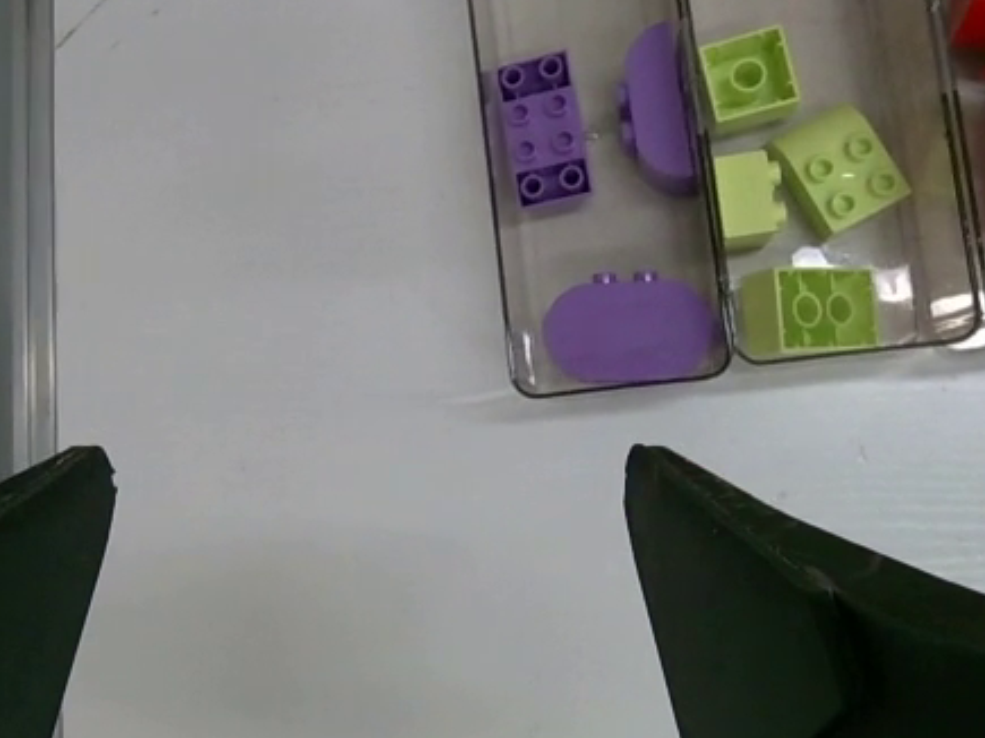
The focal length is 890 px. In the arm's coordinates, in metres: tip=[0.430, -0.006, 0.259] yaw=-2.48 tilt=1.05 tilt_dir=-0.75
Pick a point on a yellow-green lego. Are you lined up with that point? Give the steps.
Yellow-green lego: pixel (845, 179)
Going straight down, the gripper lands at: (535, 477)
Offset right in the picture ≈ 0.124 m
Offset up in the picture ≈ 0.109 m
Picture right, in the arm's axes = (cos(yaw), sin(yaw)) = (cos(-2.48), sin(-2.48)) = (-0.789, -0.614)
Picture up, in the arm's axes = (-sin(yaw), cos(yaw)) = (0.614, -0.789)
Move = offset right × picture right + offset up × picture up = 0.124 × (-0.789, -0.614) + 0.109 × (0.614, -0.789) = (-0.031, -0.162) m
Goal = tip + move = (0.430, -0.006) + (-0.031, -0.162) = (0.399, -0.168) m
Length of the move = √((-0.031)² + (-0.162)²) = 0.165 m
Lined up (within 0.02 m)? 0.165 ≥ 0.02, so no
